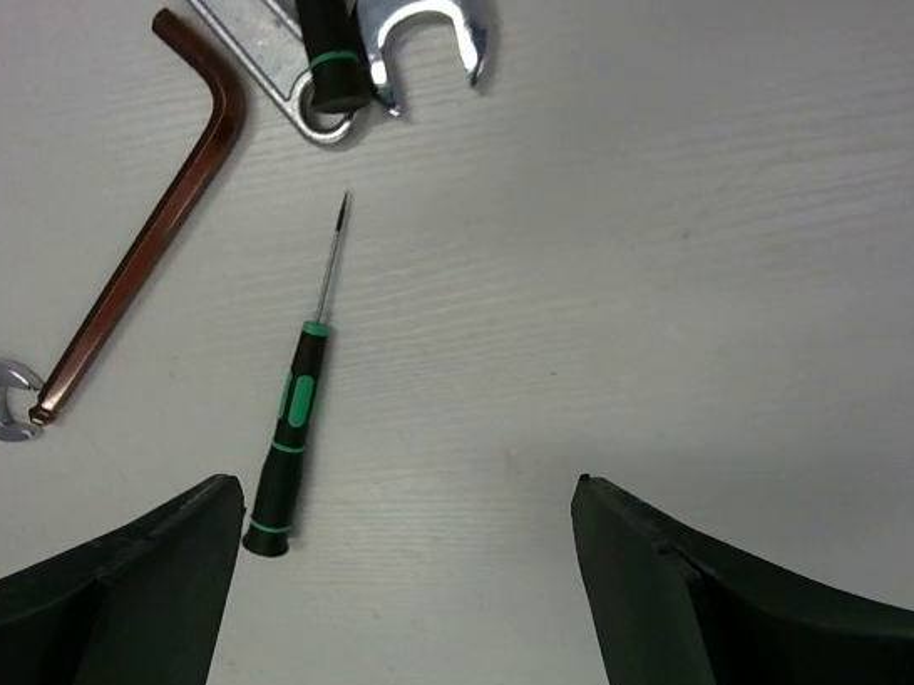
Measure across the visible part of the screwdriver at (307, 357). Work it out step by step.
True span ≈ 14.4 cm
Edge pixels: (262, 554), (346, 193)
Span in the image = √((346 - 262)² + (554 - 193)²) = 371 px
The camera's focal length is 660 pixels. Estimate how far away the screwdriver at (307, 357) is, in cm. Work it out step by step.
Depth = focal length · true span / span in the image = 660 · 14.4 / 371 = 25.6 cm
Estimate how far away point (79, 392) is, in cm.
28.9
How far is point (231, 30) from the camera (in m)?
0.228
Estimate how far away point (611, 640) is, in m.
0.122
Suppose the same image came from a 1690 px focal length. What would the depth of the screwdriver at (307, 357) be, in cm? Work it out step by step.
Depth = focal length · true span / span in the image = 1690 · 14.4 / 371 = 65.6 cm
